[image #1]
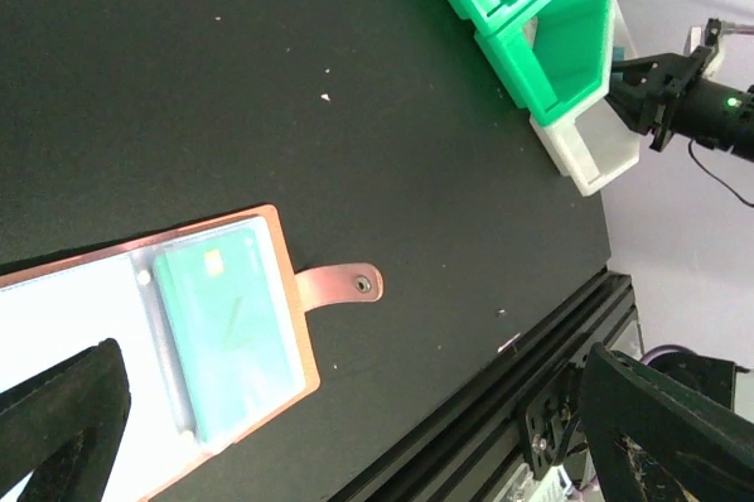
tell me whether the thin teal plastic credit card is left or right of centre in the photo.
Left
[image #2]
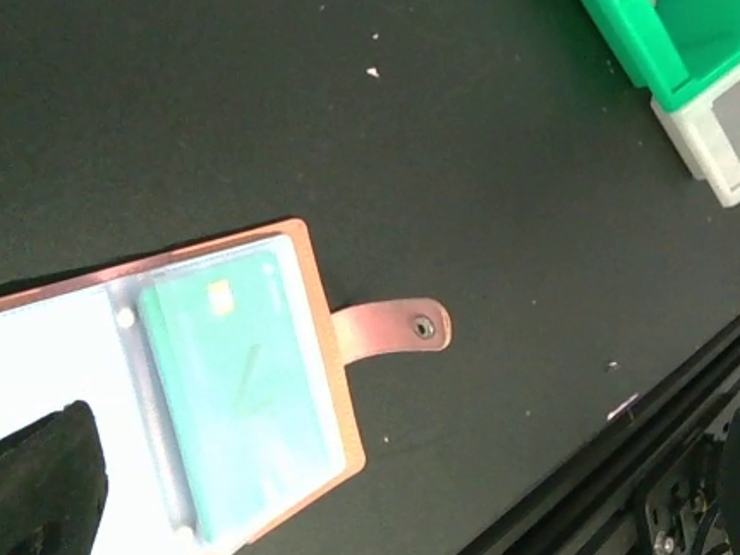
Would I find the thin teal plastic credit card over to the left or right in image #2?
Left
